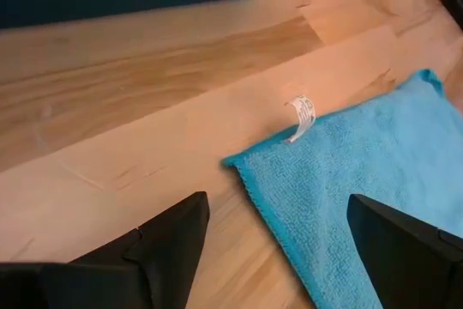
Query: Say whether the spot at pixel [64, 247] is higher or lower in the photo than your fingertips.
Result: lower
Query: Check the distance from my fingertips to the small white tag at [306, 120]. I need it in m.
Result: approx. 0.06 m
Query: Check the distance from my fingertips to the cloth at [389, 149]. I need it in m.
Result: approx. 0.12 m
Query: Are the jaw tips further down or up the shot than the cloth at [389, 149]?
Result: down
